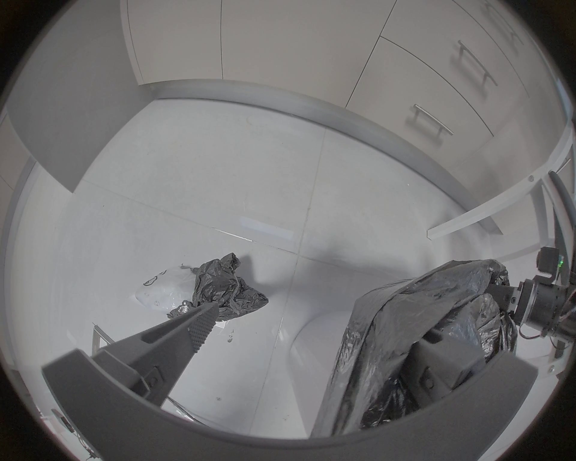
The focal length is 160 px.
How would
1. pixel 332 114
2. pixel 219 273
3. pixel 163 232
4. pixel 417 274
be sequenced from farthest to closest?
pixel 332 114
pixel 417 274
pixel 163 232
pixel 219 273

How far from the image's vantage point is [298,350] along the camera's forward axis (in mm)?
236

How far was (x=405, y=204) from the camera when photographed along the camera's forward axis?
41.6 centimetres

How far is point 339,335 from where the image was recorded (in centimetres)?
25.2

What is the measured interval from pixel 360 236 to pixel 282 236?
0.184 m

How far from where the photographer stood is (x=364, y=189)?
0.397 metres

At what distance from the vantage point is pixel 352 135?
477 millimetres

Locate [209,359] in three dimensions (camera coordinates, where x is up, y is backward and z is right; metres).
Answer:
(-0.226, -0.204, -0.137)

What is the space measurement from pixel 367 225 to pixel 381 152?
1.125 feet

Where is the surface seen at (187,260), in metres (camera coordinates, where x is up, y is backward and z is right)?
(-0.058, -0.260, -0.188)

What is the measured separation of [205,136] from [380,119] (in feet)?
1.665

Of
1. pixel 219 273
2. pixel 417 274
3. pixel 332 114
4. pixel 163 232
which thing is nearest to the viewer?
pixel 219 273

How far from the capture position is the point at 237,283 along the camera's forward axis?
0.200 meters

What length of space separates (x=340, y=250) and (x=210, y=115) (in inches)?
22.48

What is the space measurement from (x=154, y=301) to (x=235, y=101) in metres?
0.638

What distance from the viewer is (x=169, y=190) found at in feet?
0.987

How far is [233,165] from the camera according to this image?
13.85 inches

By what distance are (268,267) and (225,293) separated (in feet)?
0.362

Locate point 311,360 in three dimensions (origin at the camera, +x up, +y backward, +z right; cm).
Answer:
(-24.0, -23.0, 4.5)

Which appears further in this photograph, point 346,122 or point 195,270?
point 346,122

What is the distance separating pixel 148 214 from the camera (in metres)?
0.272

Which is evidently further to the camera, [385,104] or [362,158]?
[362,158]
